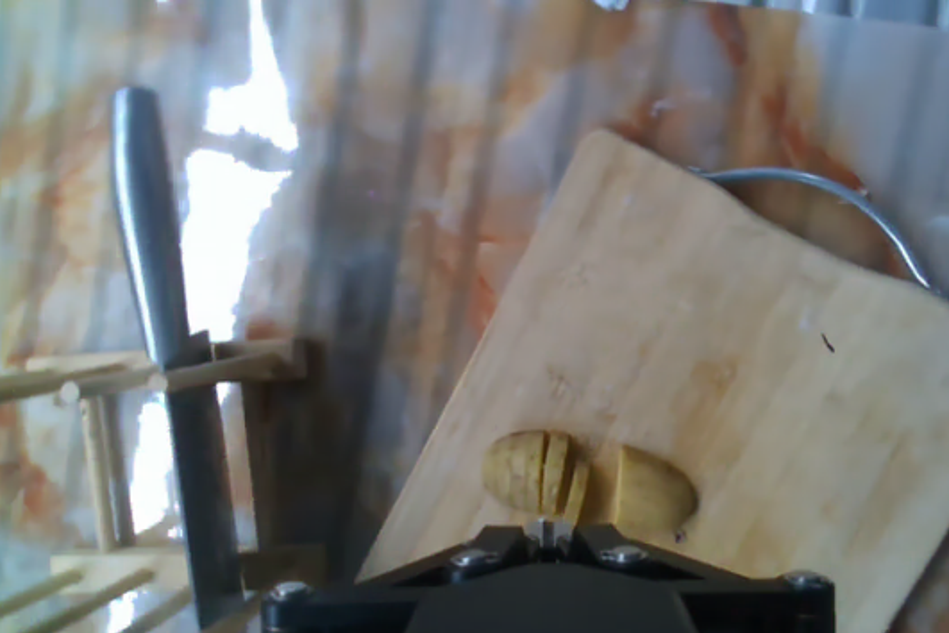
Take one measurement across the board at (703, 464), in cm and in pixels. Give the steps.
Actual span ≈ 23.2 cm
Edges: (478, 347), (917, 575)
Span in pixels = √((917 − 478)² + (575 − 347)²) = 495 px
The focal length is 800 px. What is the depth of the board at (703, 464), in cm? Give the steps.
Distance from the camera = focal length × actual span ÷ span in pixels = 800 × 23.2 ÷ 495 = 37.5 cm
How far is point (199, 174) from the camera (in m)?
0.433
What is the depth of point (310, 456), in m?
0.435
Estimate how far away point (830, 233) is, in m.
0.386
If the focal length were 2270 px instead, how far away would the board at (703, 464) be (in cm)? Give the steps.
Distance from the camera = focal length × actual span ÷ span in pixels = 2270 × 23.2 ÷ 495 = 106.4 cm
